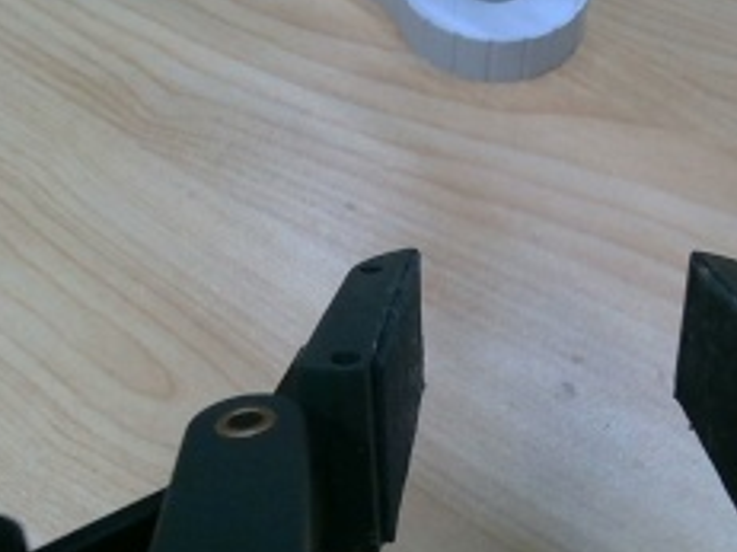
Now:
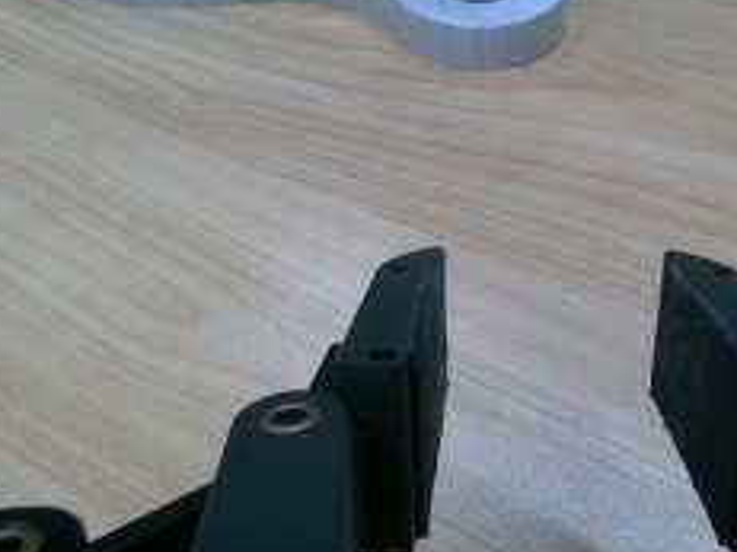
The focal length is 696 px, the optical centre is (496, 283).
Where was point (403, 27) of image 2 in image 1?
[404, 20]
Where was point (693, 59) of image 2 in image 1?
[719, 83]
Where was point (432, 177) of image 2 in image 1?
[427, 225]
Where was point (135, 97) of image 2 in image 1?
[100, 89]
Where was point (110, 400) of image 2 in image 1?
[81, 490]
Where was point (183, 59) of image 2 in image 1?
[154, 39]
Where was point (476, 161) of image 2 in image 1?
[476, 206]
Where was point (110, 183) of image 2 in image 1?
[74, 208]
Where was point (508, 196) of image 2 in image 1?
[508, 256]
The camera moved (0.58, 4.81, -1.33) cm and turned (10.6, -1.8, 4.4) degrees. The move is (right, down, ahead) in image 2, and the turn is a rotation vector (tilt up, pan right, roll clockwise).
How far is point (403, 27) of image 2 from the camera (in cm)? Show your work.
In image 1: (404, 20)
Lens distortion: small
Without the rotation = (404, 20) rotated by (-10.6, 1.8, -4.4) degrees = (416, 166)
Shift in y = 166 - 27 = 139 px
Pixels from centre = 166 - 283 = -117 px
Depth = (focal length · move down - pixels from centre · move ahead) / shift = (696 · 4.81 - (-117) · (-1.33)) / 139 = (3347.76 - 155.61) / 139 = 3192.15 / 139 = 23.0 cm
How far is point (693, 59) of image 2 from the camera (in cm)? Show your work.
In image 1: (719, 83)
Lens distortion: small
Without the rotation = (719, 83) rotated by (-10.6, 1.8, -4.4) degrees = (724, 199)
Shift in y = 199 - 59 = 140 px
Pixels from centre = 199 - 283 = -84 px
Depth = (focal length · move down - pixels from centre · move ahead) / shift = (696 · 4.81 - (-84) · (-1.33)) / 140 = (3347.76 - 111.72) / 140 = 3236.04 / 140 = 23.1 cm
